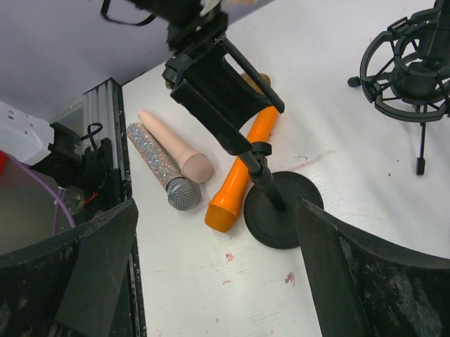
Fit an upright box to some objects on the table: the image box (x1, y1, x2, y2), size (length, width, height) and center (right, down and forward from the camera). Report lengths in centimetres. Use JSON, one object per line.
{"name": "glittery microphone", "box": [127, 123, 201, 211], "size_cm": [22.9, 4.8, 5.0], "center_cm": [-11.6, -1.3, 50.3]}
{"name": "beige cylinder", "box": [139, 110, 214, 183], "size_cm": [22.0, 4.5, 4.6], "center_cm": [-10.1, -4.6, 51.4]}

